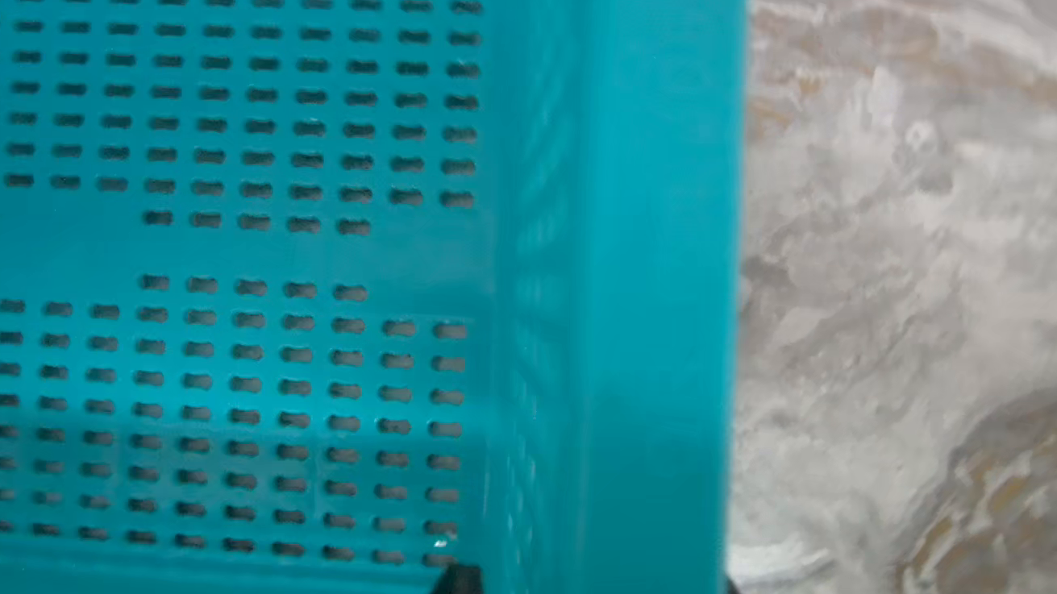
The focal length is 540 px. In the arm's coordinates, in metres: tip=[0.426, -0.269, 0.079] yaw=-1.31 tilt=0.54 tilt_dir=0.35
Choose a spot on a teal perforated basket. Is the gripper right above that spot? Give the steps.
Teal perforated basket: at (280, 67)
Spot straight below the gripper: (596, 466)
Error right in the picture ≈ -0.084 m
Error up in the picture ≈ 0.104 m
Picture right, in the arm's axes = (cos(yaw), sin(yaw)) = (cos(-1.31), sin(-1.31)) = (0.258, -0.966)
Picture up, in the arm's axes = (-sin(yaw), cos(yaw)) = (0.966, 0.258)
Move = error right * picture right + error up * picture up = -0.084 * (0.258, -0.966) + 0.104 * (0.966, 0.258) = (0.079, 0.108) m
New position = tip + move = (0.426, -0.269) + (0.079, 0.108) = (0.505, -0.161) m
Length of the move = sqrt(0.079^2 + 0.108^2) = 0.134 m
Lined up (within 0.02 m)? 0.134 >= 0.02, so no
